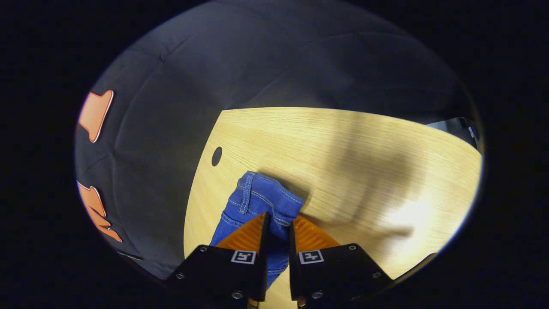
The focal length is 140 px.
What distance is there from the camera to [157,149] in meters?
0.317

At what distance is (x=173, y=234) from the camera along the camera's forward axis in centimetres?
41.0

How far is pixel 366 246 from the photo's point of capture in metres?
0.079
